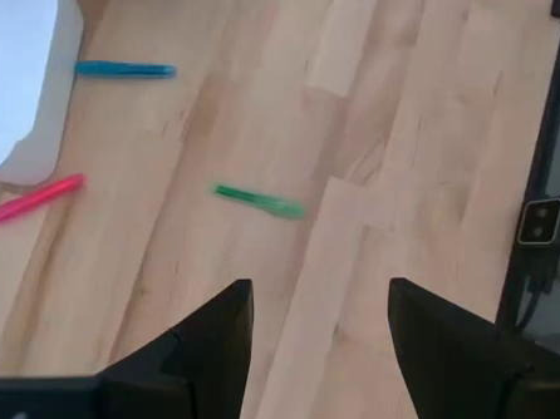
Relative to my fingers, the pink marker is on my left.
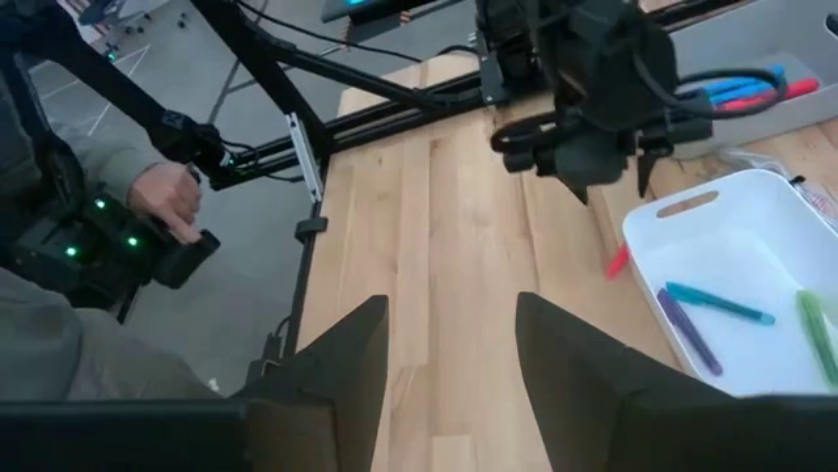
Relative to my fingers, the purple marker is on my right.
